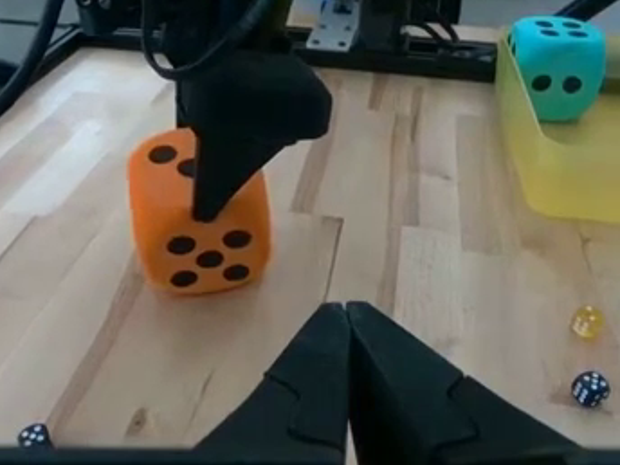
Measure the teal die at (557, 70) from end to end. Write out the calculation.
Actual size ≈ 9.7 cm
Edges: (557, 17), (557, 119)
Apparent size = 119 − 17 = 102 px
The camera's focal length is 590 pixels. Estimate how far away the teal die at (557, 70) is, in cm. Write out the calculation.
Distance = focal length × actual size ÷ apparent size = 590 × 9.7 ÷ 102 = 56.1 cm
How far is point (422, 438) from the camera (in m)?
0.063
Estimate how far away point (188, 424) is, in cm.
30.7
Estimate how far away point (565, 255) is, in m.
0.419
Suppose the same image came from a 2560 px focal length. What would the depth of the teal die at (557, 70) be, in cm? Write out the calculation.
Distance = focal length × actual size ÷ apparent size = 2560 × 9.7 ÷ 102 = 243.5 cm
